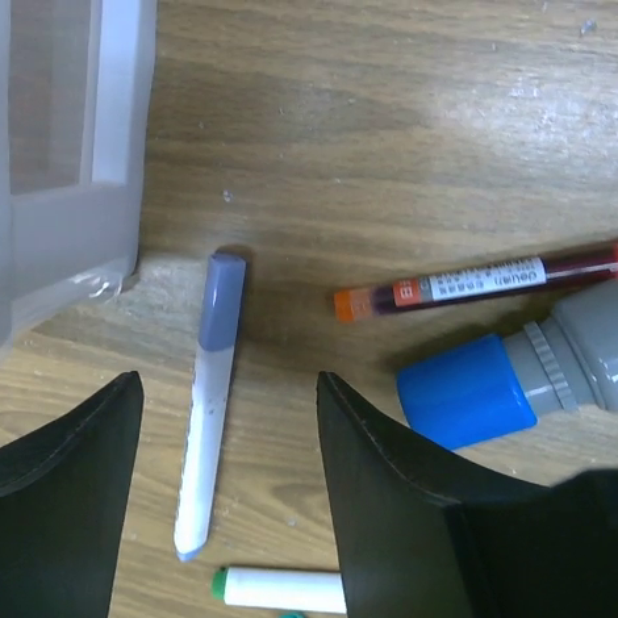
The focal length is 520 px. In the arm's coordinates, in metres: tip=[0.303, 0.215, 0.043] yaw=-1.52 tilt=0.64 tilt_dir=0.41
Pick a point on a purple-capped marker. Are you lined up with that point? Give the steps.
Purple-capped marker: pixel (208, 421)
Where the gripper would land if lowered vertically: (253, 350)
Offset right in the picture: about -0.015 m
Offset up in the picture: about -0.024 m
Picture right, in the arm's axes = (cos(yaw), sin(yaw)) = (cos(-1.52), sin(-1.52)) = (0.051, -0.999)
Picture up, in the arm's axes = (-sin(yaw), cos(yaw)) = (0.999, 0.051)
Move = offset right * picture right + offset up * picture up = -0.015 * (0.051, -0.999) + (-0.024) * (0.999, 0.051) = (-0.025, 0.014) m
Target = tip + move = (0.303, 0.215) + (-0.025, 0.014) = (0.278, 0.229) m
Length of the move = sqrt((-0.025)^2 + 0.014^2) = 0.029 m
Lined up (within 0.02 m)? 0.029 >= 0.02, so no
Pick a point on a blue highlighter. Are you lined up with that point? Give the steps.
Blue highlighter: pixel (533, 375)
Where the gripper would land if lowered vertically: (253, 350)
Offset right in the picture: about 0.081 m
Offset up in the picture: about 0.009 m, after correcting for the viewing angle (in raw pixels, the point is below the landing spot)
Picture right, in the arm's axes = (cos(yaw), sin(yaw)) = (cos(-1.52), sin(-1.52)) = (0.051, -0.999)
Picture up, in the arm's axes = (-sin(yaw), cos(yaw)) = (0.999, 0.051)
Move = offset right * picture right + offset up * picture up = 0.081 * (0.051, -0.999) + 0.009 * (0.999, 0.051) = (0.013, -0.080) m
Target = tip + move = (0.303, 0.215) + (0.013, -0.080) = (0.316, 0.135) m
Length of the move = sqrt(0.013^2 + (-0.080)^2) = 0.081 m
Lined up (within 0.02 m)? 0.081 >= 0.02, so no
